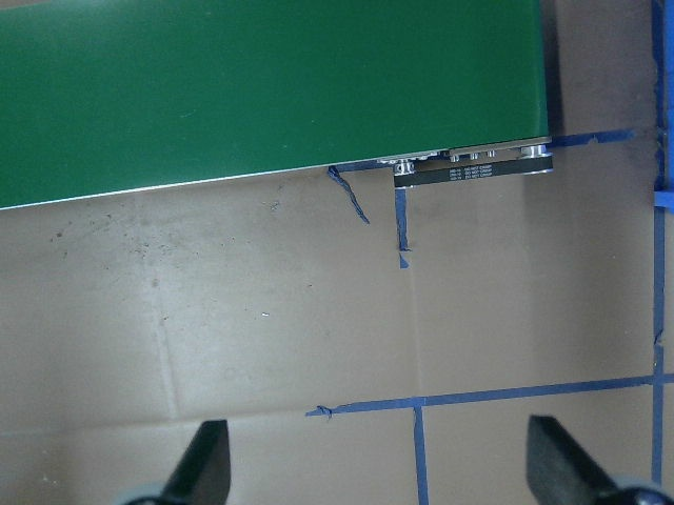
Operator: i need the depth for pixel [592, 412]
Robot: 489 millimetres
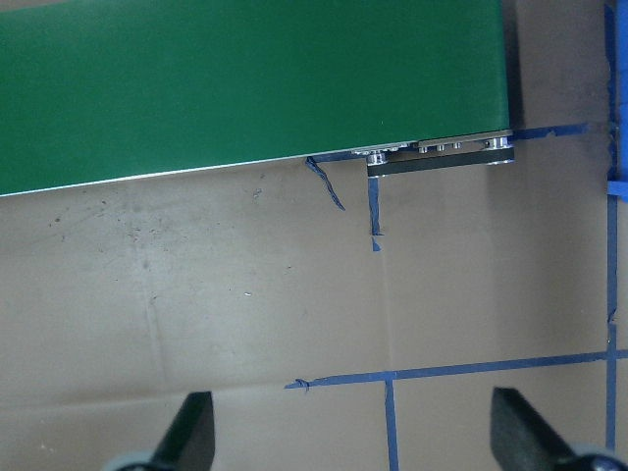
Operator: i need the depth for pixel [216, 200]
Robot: 470 millimetres
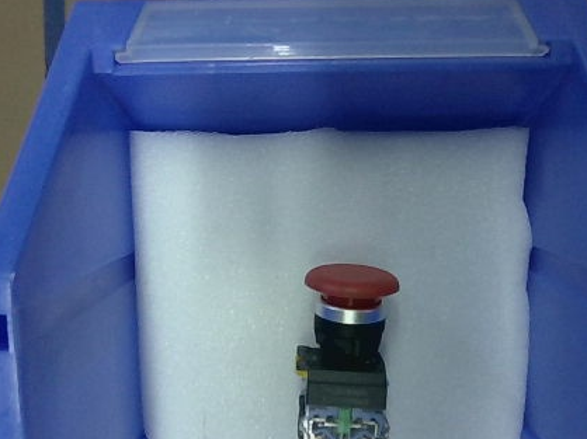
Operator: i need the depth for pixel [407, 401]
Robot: 288 millimetres
